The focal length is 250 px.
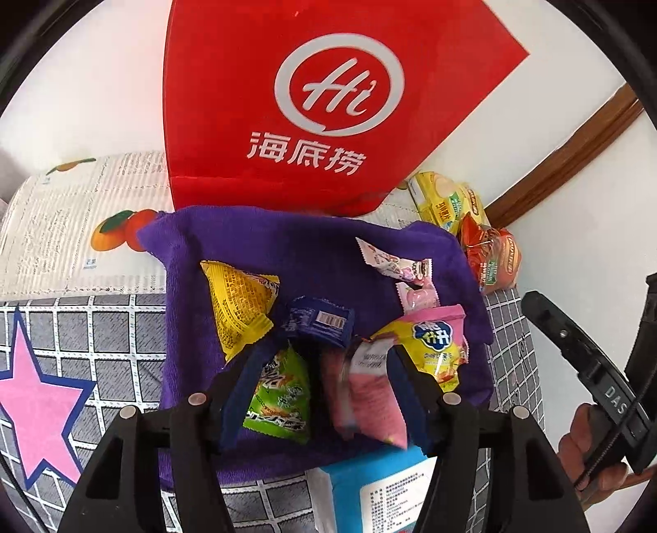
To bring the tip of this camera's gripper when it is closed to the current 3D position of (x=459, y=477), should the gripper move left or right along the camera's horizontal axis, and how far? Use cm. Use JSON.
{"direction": "right", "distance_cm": 3.4}

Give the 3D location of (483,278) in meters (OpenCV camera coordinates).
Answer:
(0.225, -0.008, 0.306)

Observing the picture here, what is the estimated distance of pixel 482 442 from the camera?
6.0cm

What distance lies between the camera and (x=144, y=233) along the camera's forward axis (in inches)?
6.61

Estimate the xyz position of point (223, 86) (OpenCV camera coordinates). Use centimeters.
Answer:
(-6.0, -12.0, 10.8)

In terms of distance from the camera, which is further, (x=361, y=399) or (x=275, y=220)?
(x=275, y=220)

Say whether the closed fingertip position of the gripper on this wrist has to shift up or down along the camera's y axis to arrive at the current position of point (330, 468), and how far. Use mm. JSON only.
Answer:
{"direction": "down", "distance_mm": 90}

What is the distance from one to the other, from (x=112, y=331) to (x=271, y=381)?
0.140m

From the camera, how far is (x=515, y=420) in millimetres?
57

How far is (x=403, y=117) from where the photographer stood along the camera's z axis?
151mm

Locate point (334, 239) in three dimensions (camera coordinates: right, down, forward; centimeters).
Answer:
(1.0, -4.4, 24.1)

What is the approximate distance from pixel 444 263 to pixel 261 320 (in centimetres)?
24.9

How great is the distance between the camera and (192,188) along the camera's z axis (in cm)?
18.8

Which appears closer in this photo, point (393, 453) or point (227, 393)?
point (227, 393)

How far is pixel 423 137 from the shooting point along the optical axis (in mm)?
174

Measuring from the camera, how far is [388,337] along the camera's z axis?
21.0cm

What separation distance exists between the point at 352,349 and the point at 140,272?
193 mm

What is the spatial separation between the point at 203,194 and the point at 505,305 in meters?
0.496

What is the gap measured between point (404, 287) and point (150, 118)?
0.341 m

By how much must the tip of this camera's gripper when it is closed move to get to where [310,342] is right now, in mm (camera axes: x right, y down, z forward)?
(-11, 11, 68)

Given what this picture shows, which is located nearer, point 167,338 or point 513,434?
point 513,434

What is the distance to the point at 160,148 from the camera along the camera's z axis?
0.226m

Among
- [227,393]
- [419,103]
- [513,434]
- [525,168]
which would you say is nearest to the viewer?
[513,434]

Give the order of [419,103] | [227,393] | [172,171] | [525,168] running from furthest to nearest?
[525,168], [172,171], [419,103], [227,393]

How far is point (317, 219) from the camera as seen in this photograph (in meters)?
0.228

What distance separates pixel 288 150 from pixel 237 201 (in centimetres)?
7.1

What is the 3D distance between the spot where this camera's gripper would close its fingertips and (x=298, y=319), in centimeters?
6.6
